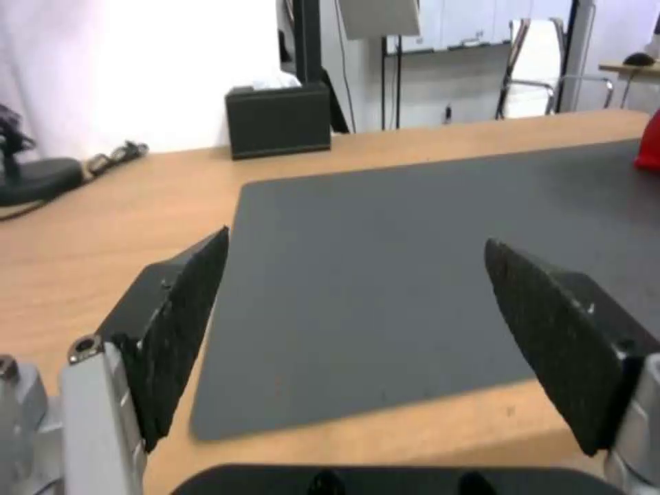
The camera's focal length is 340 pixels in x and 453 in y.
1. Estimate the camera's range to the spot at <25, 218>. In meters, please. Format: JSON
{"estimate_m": 0.469}
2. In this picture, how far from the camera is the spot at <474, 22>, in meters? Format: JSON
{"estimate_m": 2.683}
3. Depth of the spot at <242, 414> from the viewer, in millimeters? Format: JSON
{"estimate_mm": 215}
